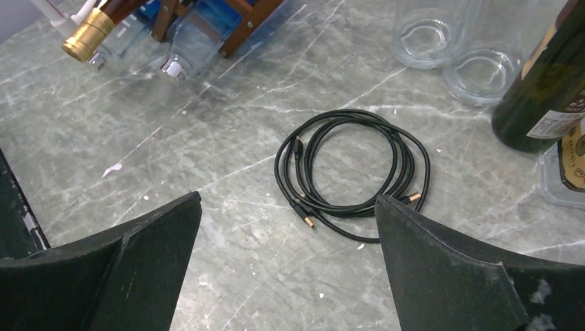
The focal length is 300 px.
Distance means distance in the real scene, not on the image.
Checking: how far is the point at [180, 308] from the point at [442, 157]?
The distance separating the point at [180, 308] and the point at [442, 157] is roughly 354 millimetres.
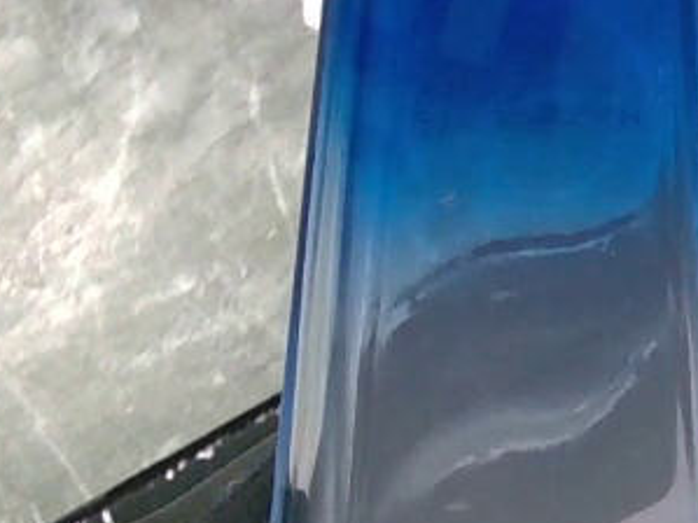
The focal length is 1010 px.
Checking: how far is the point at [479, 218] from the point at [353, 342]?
The distance separating the point at [479, 218] and the point at [353, 342] is roughly 23 millimetres.
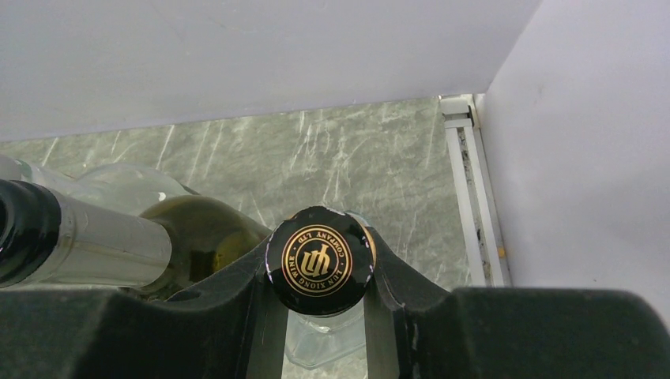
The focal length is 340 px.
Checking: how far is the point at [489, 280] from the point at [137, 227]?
The distance separating the point at [489, 280] and the point at [137, 227] is roughly 335 millimetres.
